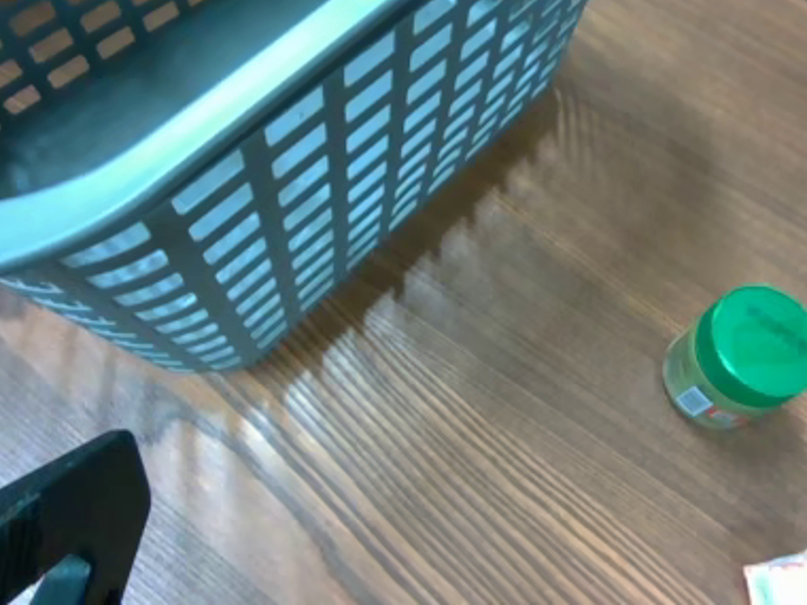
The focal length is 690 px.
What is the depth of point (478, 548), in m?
0.390
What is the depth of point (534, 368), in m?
0.445
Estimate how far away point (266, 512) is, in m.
0.385
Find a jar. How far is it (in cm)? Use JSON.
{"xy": [744, 359], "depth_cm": 37.4}
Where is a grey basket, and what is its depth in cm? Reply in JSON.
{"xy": [183, 45], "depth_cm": 50.8}
